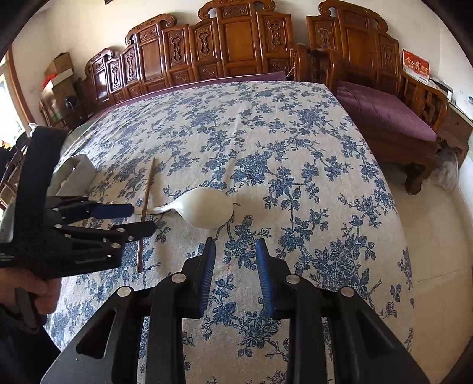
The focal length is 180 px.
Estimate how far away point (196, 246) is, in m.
0.18
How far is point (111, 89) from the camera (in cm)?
120.2
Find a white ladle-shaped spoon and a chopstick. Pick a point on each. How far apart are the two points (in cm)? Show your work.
White ladle-shaped spoon: pixel (204, 207), depth ≈ 18.8 cm
Chopstick: pixel (150, 175), depth ≈ 26.7 cm
Offset across the image ≈ 11.4 cm
Depth offset = 26.7 − 18.8 = 7.9 cm
Distance = √(offset across the image² + depth offset²) = √(11.4² + 7.9²) = 13.9 cm
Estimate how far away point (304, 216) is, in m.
0.19
